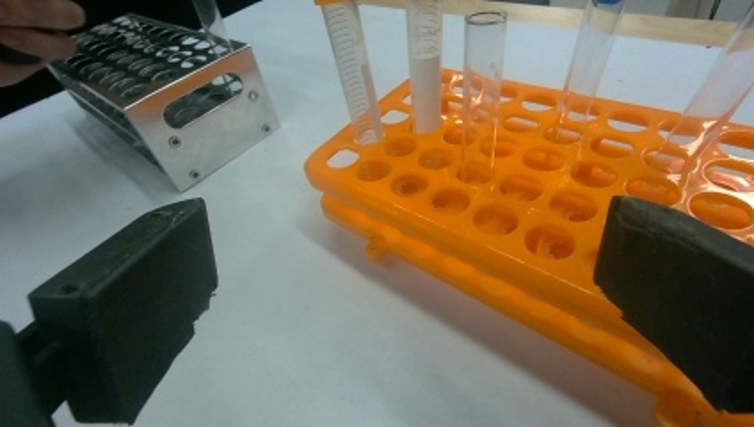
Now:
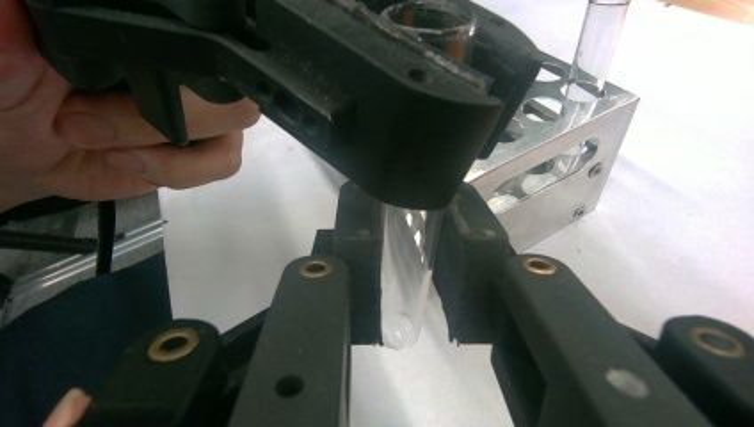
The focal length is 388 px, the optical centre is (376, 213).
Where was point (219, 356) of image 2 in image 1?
on the gripper
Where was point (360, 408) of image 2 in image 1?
hidden
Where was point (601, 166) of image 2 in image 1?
[256, 93]
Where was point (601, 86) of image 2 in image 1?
[229, 43]
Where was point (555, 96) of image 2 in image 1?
[204, 54]
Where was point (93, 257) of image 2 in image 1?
out of view
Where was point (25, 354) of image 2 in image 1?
out of view
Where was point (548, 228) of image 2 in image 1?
[243, 141]
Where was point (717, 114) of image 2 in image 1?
hidden
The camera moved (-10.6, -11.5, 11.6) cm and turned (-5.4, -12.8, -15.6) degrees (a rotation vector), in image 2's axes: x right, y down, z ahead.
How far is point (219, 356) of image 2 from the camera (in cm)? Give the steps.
In image 1: it moves with the camera, so can't triangulate
Depth ≈ 5.9 cm
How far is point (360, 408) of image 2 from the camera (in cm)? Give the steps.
In image 1: hidden, so can't triangulate
Depth ≈ 16.9 cm
